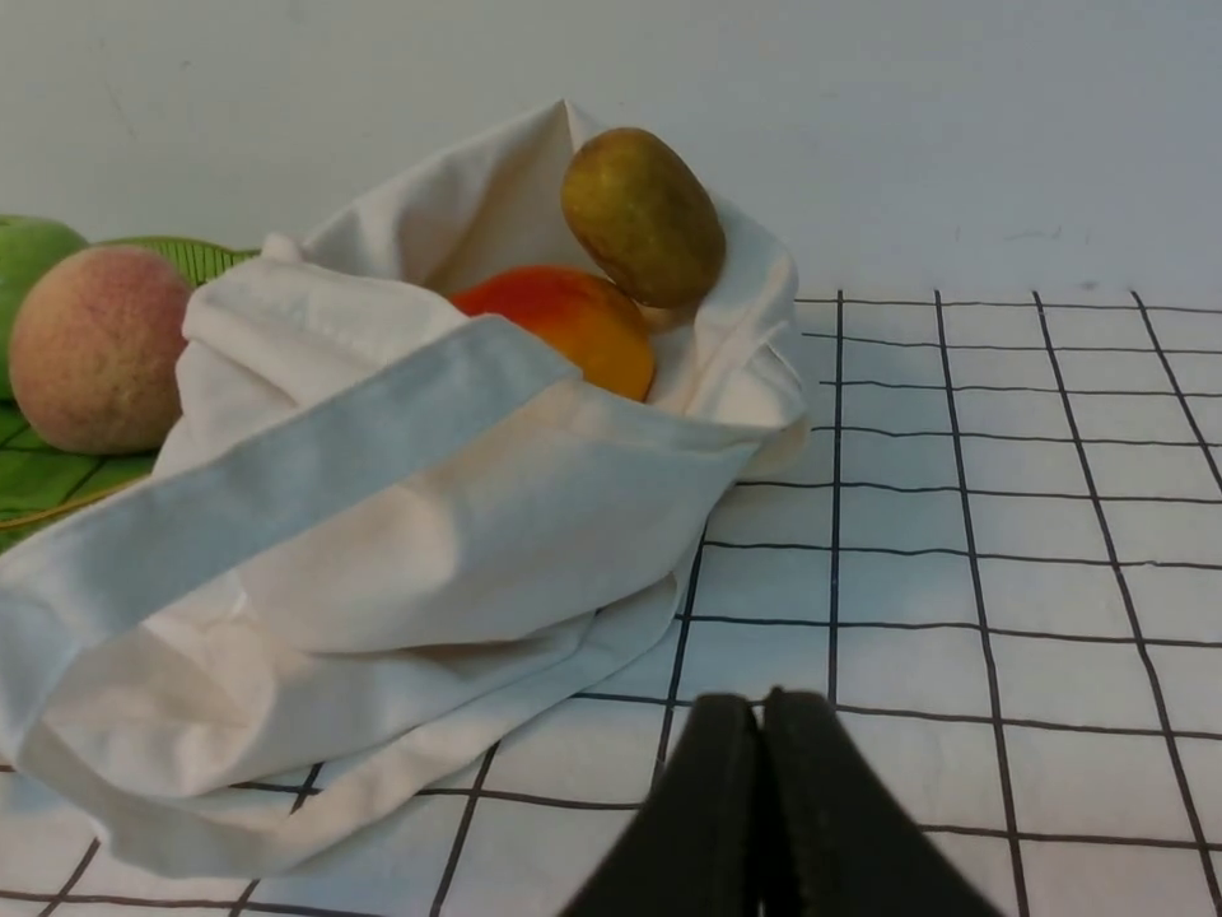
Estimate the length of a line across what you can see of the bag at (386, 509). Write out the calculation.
Actual size ≈ 14.9 cm
Opposite edges: (188, 339), (591, 685)
Apparent size = √((591 − 188)² + (685 − 339)²) = 531 px
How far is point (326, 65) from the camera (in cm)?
53.1
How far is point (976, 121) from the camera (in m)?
0.534
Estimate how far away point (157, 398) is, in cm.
42.8
